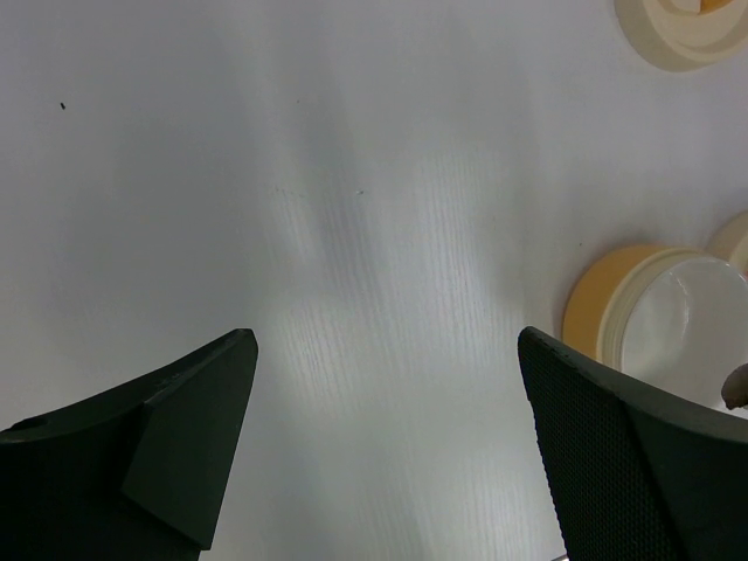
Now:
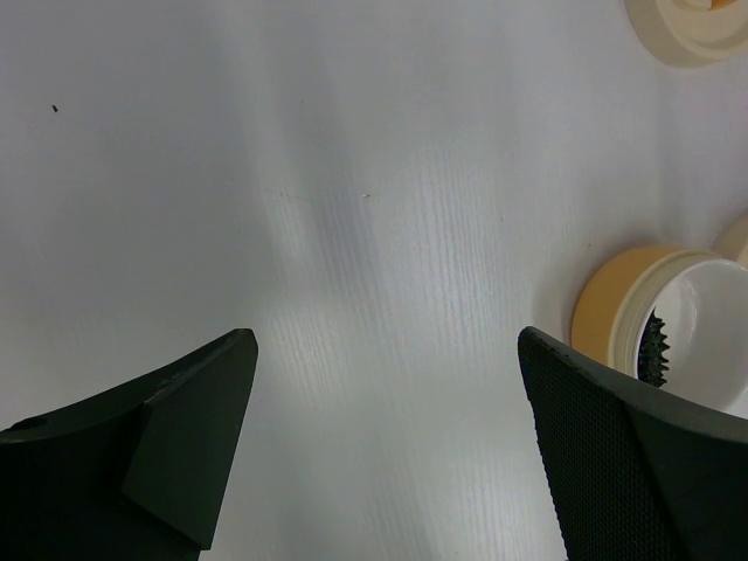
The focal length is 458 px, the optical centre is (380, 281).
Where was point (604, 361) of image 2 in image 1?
[598, 359]
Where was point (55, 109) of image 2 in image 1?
[63, 106]
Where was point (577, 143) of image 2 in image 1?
[568, 143]
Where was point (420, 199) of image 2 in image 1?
[412, 196]
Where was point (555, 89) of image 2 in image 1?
[546, 91]
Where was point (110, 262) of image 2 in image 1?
[112, 253]
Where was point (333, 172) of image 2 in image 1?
[327, 169]
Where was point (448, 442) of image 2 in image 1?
[439, 435]
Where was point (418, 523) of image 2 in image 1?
[410, 515]
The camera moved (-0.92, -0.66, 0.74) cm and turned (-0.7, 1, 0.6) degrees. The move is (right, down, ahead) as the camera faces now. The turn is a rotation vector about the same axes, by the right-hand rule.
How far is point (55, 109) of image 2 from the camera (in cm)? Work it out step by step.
Same point in image 1: (63, 106)
Lens distortion: small
Corrected for the turn = (63, 106) rotated by (0.7, -1, -0.6) degrees = (48, 101)
Parallax in y = 101 - 109 = -8 px, too small to triangulate
Depth by eye ≈ 20.3 cm
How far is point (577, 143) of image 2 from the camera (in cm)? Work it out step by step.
Same point in image 1: (568, 143)
Lens distortion: small
Corrected for the turn = (568, 143) rotated by (0.7, -1, -0.6) degrees = (558, 136)
Parallax in x = 558 - 577 = -19 px
Pixels from centre = 558 - 380 = 178 px
Depth = (focal length × move right - pixels from centre × move ahead) / parallax = (458 × (-0.92) - 178 × 0.74) / (-19) = (-421.36 - 131.72) / (-19) = -553.08 / (-19) = 29.1 cm
